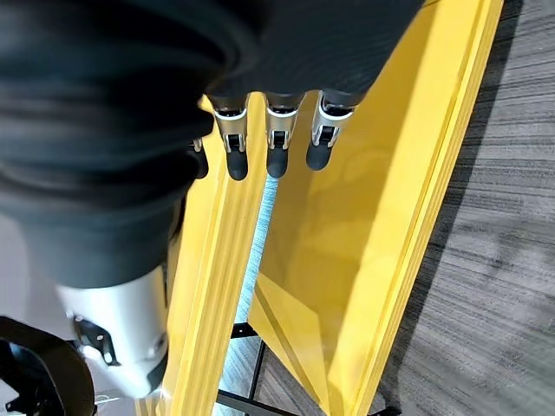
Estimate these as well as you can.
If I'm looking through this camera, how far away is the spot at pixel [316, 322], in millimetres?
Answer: Approximately 635 millimetres.
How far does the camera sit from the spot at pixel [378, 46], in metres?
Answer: Roughly 0.069 metres.
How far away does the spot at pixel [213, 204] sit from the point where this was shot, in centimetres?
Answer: 27.7 centimetres from the camera.
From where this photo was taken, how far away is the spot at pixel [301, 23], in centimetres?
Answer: Looks like 5.9 centimetres.
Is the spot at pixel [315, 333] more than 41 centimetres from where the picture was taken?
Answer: yes
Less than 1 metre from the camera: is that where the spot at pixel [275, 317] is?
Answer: yes
